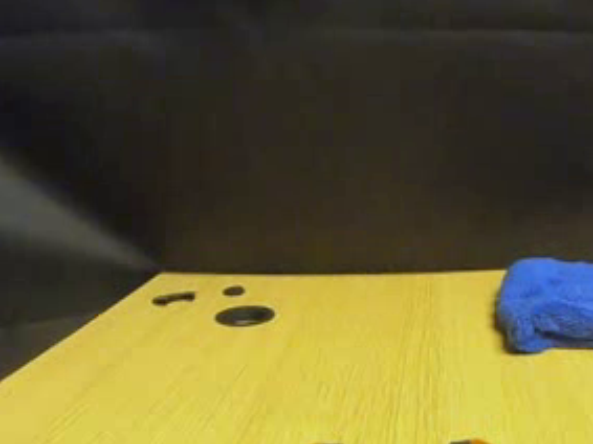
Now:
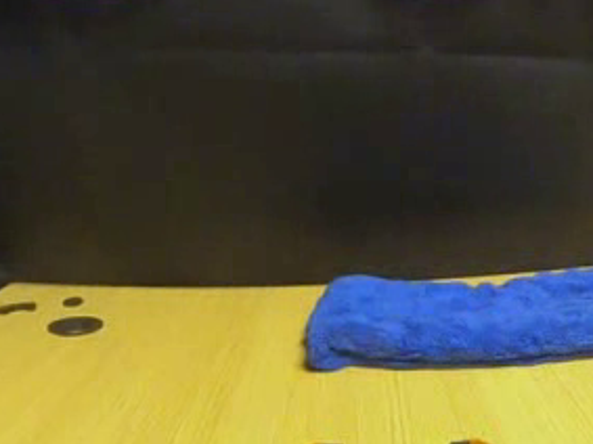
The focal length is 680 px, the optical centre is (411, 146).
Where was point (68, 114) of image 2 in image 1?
[241, 93]
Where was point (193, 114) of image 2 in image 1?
[377, 93]
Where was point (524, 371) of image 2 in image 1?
out of view
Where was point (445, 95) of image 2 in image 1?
out of view
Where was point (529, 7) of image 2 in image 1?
out of view
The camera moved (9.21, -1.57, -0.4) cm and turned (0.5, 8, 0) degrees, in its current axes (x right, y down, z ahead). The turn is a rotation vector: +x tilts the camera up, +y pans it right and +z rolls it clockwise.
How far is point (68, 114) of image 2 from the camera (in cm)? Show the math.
In image 1: (241, 93)
Lens distortion: too large to triangulate
Estimated depth ≈ 63.1 cm
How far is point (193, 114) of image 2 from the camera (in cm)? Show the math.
In image 1: (377, 93)
Lens distortion: too large to triangulate
Estimated depth ≈ 65.5 cm
